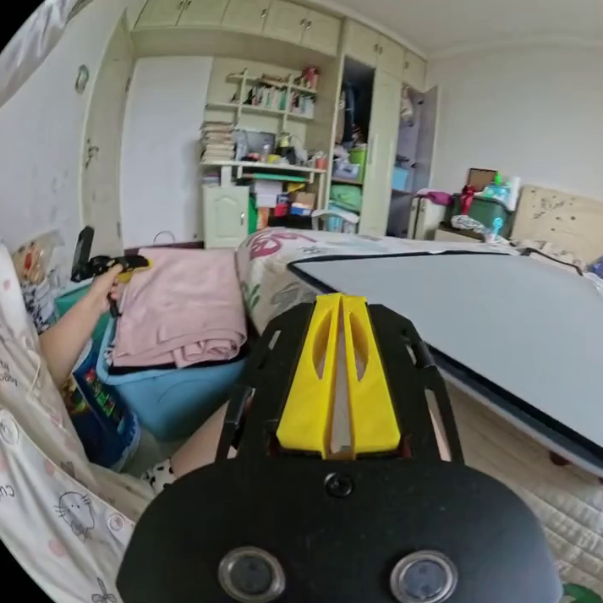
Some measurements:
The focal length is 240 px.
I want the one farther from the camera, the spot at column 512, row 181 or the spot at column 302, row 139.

The spot at column 302, row 139, I'd say.

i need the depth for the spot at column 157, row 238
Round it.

2.7 m.

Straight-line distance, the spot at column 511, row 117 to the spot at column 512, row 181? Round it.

Roughly 0.9 m in a straight line.

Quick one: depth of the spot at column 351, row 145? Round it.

Somewhere near 2.6 m.

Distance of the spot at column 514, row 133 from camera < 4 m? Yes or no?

Yes.

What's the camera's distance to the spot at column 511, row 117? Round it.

About 1.5 m from the camera.

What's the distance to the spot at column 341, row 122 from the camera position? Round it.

Looks like 2.4 m.

